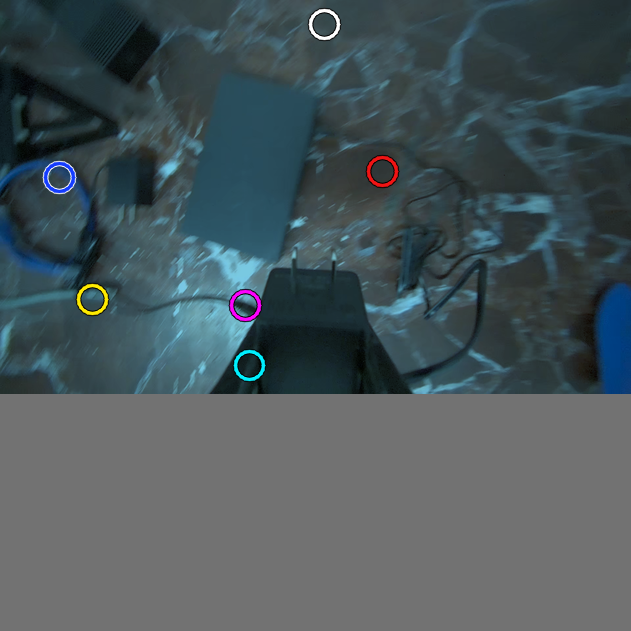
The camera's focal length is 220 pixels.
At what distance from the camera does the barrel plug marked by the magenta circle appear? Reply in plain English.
The barrel plug marked by the magenta circle sits 235 mm from the camera.
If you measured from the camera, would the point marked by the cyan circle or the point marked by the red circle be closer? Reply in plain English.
Checking the point marked by the cyan circle against the point marked by the red circle, the one with less depth is the point marked by the cyan circle.
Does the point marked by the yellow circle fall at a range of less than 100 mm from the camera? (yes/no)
no
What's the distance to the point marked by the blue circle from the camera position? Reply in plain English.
The point marked by the blue circle is at a depth of 263 mm.
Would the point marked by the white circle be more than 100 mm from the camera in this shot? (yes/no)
yes
